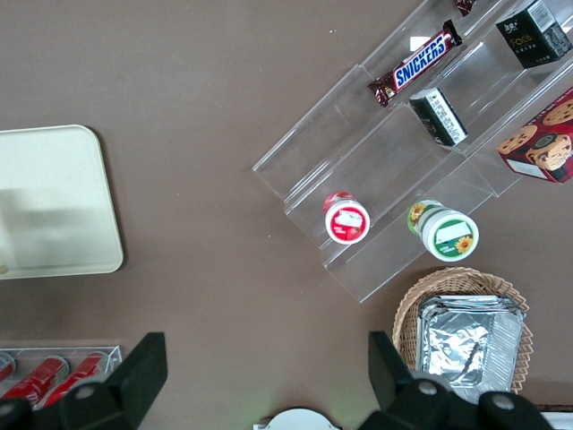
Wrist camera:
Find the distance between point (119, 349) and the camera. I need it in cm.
69.8 centimeters.
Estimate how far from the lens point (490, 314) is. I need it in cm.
58.9 centimeters.
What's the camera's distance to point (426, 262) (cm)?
62.7 centimeters.
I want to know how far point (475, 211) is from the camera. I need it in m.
0.598 meters.
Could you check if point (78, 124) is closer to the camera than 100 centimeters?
Yes.
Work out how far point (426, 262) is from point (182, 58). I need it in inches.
20.6 inches.
